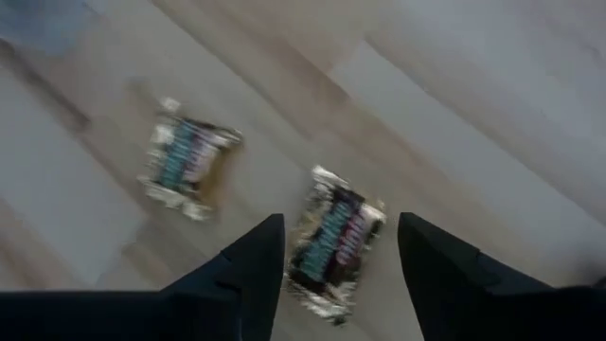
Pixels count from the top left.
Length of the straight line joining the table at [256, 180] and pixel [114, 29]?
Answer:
About 10cm
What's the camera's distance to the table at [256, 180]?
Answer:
About 13cm
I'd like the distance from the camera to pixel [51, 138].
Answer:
About 14cm
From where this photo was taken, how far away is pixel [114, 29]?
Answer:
About 14cm
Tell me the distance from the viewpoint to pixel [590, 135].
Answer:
About 12cm
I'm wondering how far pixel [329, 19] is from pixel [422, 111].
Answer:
About 6cm
